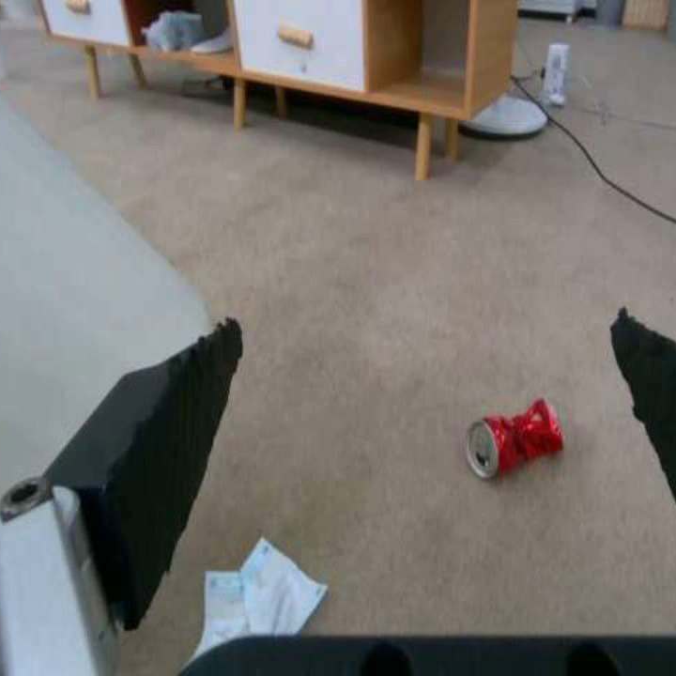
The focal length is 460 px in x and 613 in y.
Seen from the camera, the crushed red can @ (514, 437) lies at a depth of 569 mm.
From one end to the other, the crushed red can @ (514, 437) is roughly 120 mm.
